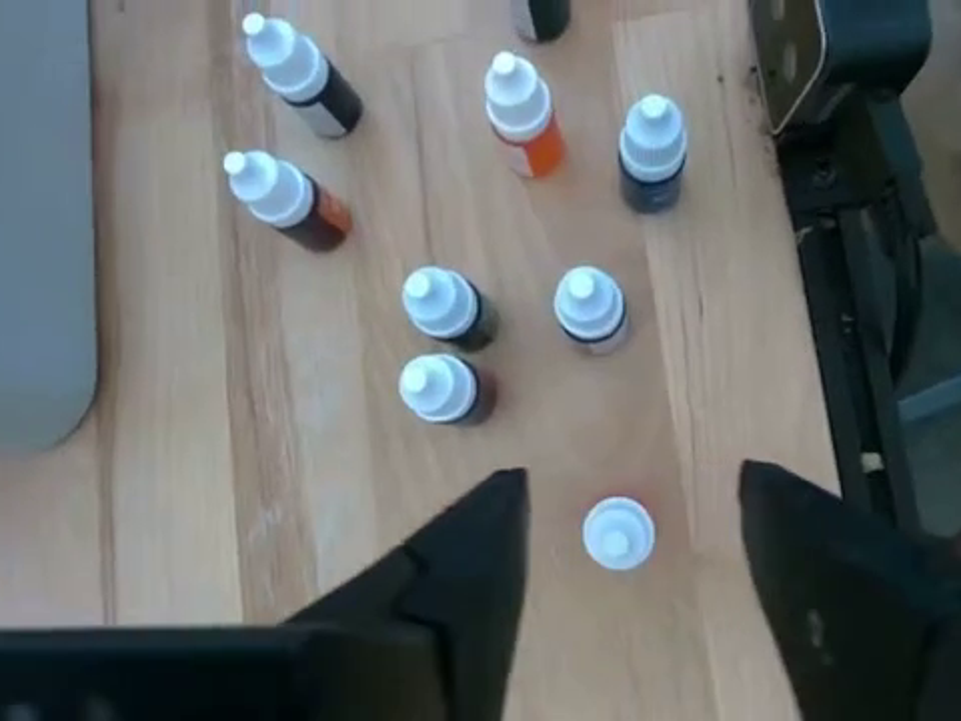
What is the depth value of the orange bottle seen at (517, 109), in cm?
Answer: Estimated at 17.0 centimetres.
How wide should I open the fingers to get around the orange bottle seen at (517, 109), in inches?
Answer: roughly 0.7 inches
